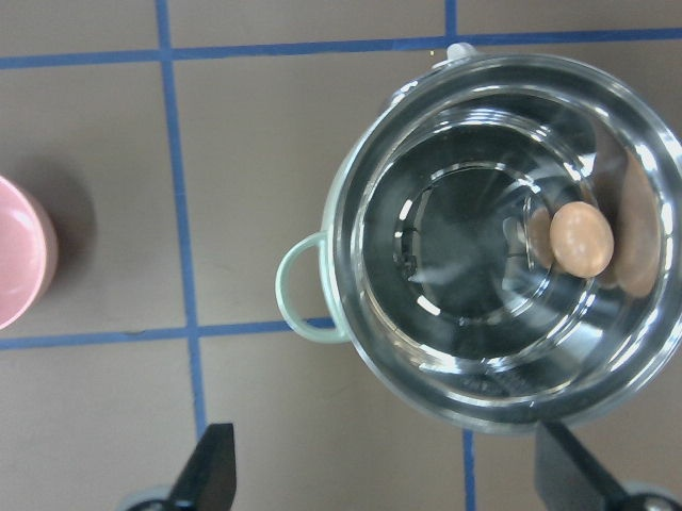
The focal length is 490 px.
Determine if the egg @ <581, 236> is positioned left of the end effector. No
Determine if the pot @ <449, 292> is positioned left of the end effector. No
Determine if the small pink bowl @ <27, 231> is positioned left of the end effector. Yes
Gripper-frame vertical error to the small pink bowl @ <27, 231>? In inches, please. Up by 2 inches
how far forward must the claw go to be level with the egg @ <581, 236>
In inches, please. Approx. 8 inches
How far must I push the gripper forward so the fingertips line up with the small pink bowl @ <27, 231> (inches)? Approx. 10 inches
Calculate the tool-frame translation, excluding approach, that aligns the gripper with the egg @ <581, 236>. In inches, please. Right by 7 inches, up by 2 inches
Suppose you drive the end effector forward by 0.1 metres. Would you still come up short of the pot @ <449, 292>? Yes
